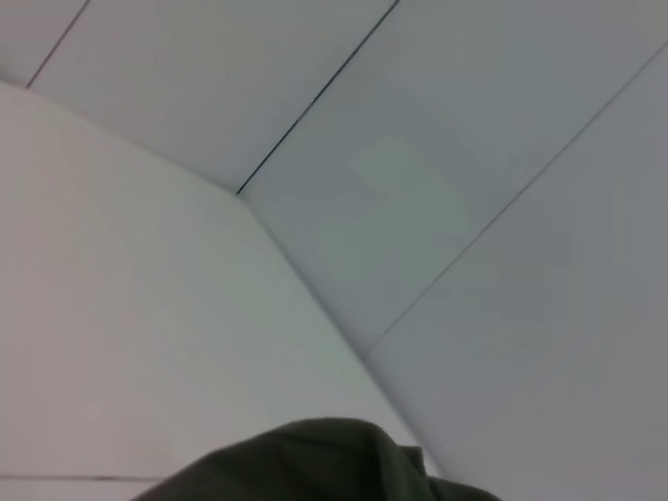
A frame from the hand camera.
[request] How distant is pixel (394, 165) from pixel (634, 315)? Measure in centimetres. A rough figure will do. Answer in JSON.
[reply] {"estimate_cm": 39}
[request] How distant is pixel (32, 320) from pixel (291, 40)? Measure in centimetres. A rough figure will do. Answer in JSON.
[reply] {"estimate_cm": 64}
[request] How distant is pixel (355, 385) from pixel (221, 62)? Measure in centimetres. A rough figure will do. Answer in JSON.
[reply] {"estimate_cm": 49}
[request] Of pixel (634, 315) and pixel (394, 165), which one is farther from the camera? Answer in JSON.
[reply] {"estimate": "pixel (394, 165)"}
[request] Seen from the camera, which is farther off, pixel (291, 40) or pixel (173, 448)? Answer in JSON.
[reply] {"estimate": "pixel (291, 40)"}
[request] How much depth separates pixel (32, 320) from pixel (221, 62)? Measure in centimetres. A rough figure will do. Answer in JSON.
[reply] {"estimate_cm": 46}
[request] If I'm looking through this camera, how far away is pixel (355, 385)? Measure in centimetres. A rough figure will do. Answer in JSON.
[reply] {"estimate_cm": 78}
